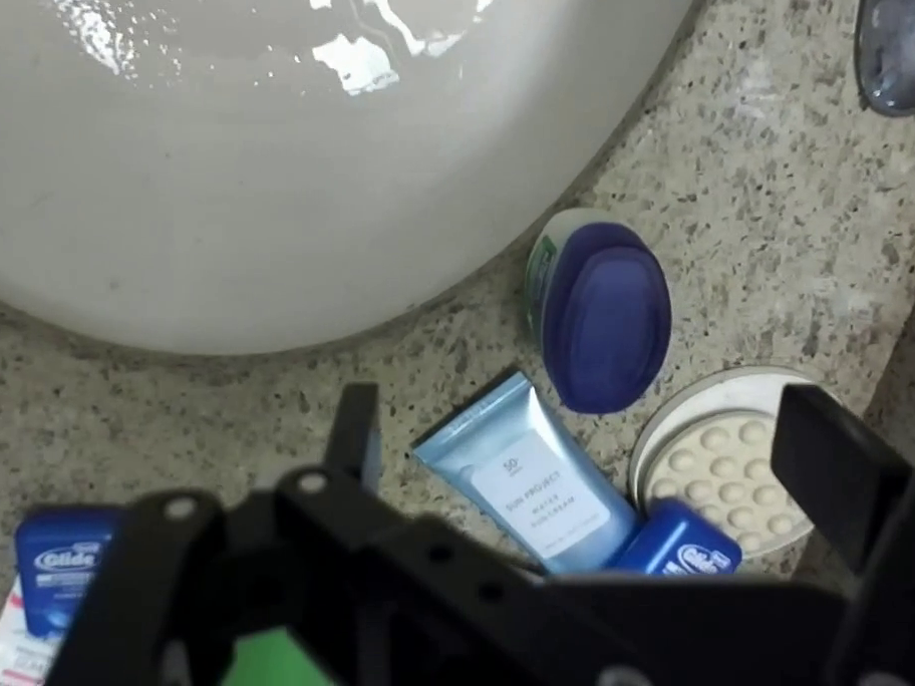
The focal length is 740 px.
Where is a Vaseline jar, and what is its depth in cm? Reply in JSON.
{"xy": [606, 316], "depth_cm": 20.2}
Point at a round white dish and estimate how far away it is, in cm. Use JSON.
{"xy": [721, 396], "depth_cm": 26.9}
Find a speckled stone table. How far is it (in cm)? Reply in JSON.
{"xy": [190, 435], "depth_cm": 27.6}
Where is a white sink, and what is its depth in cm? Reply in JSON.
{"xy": [190, 216], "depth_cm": 24.8}
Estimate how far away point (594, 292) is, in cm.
20.1
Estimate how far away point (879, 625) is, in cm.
7.7
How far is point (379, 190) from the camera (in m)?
0.247
